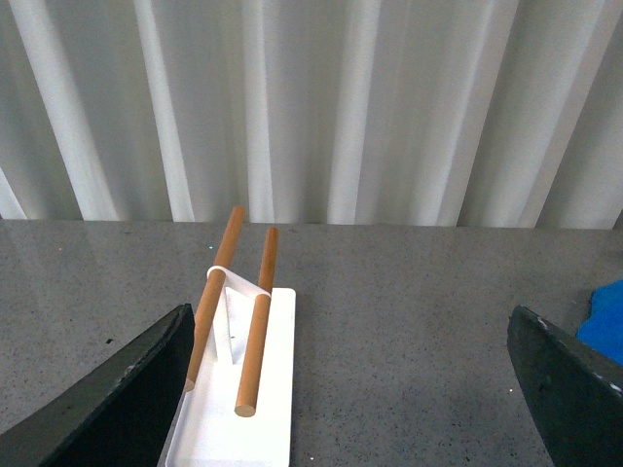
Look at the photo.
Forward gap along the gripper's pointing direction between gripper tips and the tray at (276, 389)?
About 19.0 centimeters
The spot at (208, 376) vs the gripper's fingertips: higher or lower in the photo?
Lower
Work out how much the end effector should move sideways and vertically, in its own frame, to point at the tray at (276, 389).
4.4 centimeters to the left and 26.3 centimeters down
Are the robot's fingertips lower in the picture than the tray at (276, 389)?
No
